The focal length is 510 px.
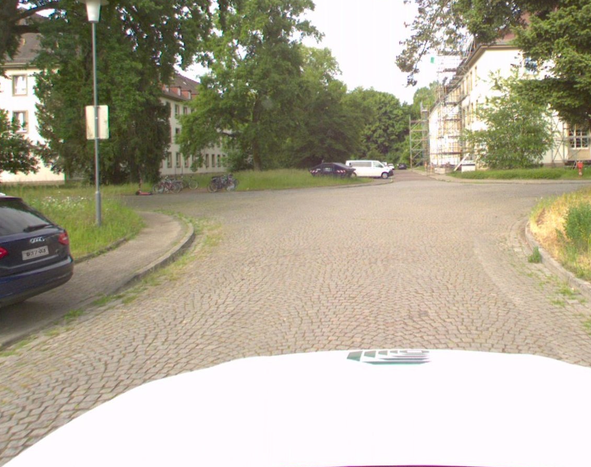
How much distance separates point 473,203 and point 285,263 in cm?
1080

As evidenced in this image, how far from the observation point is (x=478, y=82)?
47190 mm

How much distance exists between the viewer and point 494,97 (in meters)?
37.5

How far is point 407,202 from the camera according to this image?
1860cm

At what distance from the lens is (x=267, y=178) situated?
36610 millimetres

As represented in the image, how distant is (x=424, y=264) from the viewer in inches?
295

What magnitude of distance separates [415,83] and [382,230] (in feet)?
27.4

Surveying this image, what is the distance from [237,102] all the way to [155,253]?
147ft

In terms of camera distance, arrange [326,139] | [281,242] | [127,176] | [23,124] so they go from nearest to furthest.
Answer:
1. [281,242]
2. [23,124]
3. [127,176]
4. [326,139]

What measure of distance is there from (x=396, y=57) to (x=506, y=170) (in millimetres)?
23684

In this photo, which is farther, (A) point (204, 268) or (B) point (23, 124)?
(B) point (23, 124)

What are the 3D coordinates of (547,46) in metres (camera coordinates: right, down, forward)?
(5.94, -4.29, 10.67)

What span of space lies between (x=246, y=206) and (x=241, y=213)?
10.1ft

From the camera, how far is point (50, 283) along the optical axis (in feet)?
20.5

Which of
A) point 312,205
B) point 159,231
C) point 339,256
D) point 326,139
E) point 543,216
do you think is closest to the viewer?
point 339,256

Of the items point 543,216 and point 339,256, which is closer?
point 339,256

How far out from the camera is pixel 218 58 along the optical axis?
179 ft

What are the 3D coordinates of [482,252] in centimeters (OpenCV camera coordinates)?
(314, 35, 814)

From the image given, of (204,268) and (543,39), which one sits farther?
(543,39)

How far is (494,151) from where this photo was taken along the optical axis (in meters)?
39.9

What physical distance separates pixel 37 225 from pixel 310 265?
3.64 m

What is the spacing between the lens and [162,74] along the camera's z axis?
96.0 feet

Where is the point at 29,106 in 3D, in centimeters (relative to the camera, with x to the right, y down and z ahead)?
(-2443, -1206, 5141)
